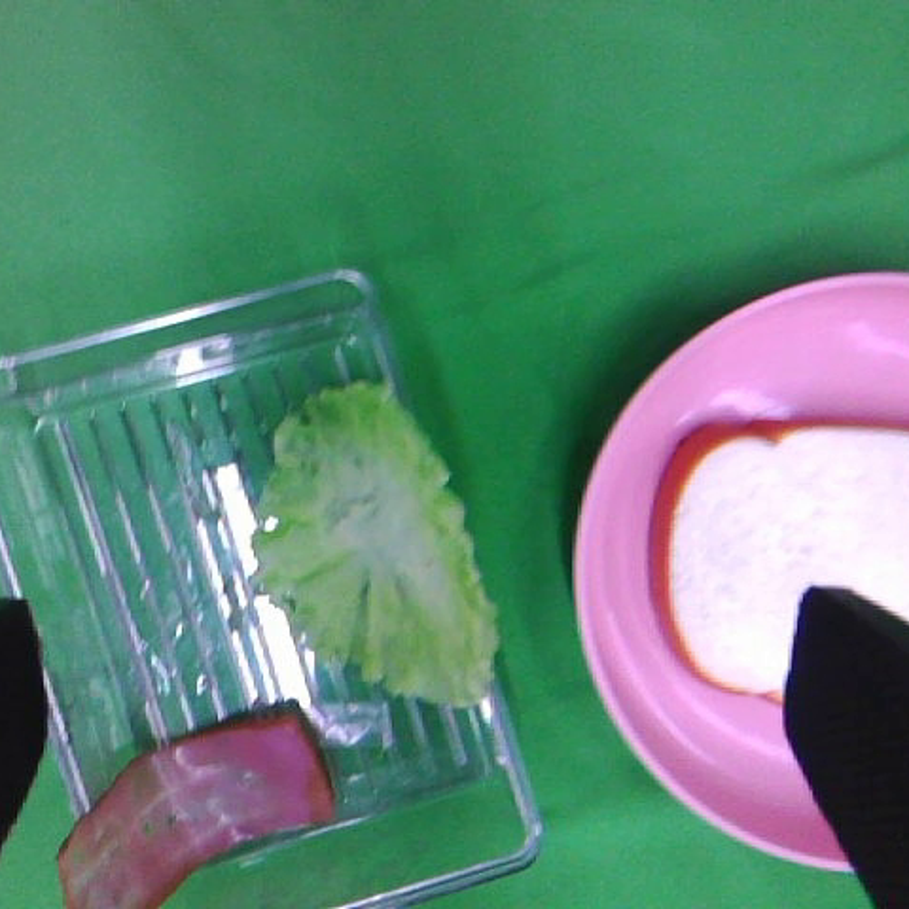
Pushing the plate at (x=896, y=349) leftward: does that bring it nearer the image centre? yes
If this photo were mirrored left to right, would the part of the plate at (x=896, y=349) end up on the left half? yes
